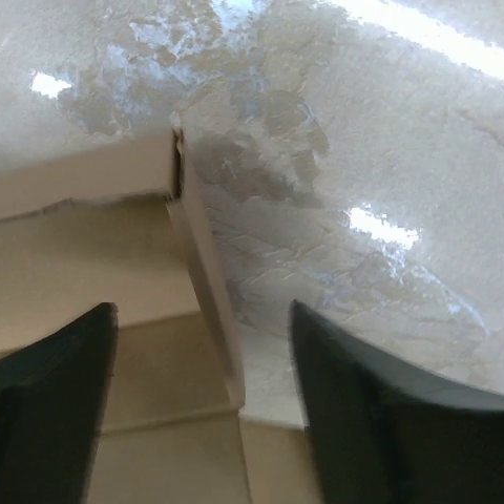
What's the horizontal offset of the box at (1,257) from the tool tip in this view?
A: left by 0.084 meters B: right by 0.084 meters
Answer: A
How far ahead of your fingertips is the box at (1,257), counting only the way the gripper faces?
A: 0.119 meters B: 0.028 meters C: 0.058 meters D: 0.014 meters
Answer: B
